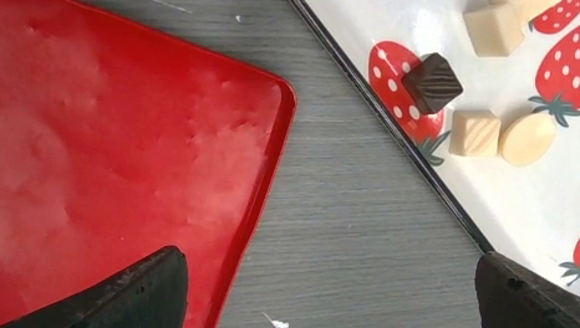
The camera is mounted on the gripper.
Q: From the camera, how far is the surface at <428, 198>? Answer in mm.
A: 337 millimeters.
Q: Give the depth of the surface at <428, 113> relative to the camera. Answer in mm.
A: 309 millimeters.
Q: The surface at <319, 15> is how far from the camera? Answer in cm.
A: 28.9 centimeters.
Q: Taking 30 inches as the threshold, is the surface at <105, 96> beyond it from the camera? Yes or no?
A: No.
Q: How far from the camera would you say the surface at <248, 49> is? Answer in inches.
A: 11.5 inches.
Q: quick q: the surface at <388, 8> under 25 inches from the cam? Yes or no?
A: Yes.
